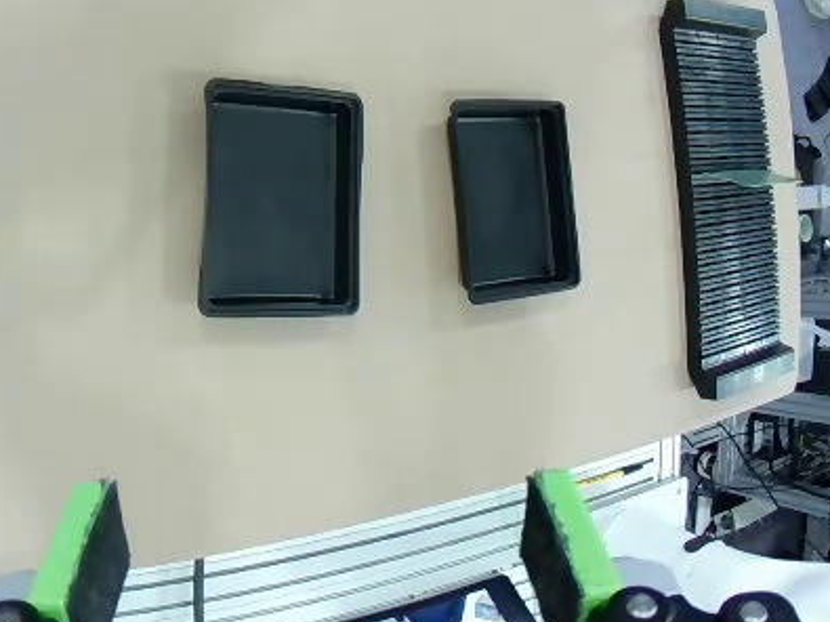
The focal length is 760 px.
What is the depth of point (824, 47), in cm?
243.8
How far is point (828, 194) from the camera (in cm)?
163.2
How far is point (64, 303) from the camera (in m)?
0.576
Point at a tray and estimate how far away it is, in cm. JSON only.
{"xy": [284, 143], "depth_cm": 64.3}
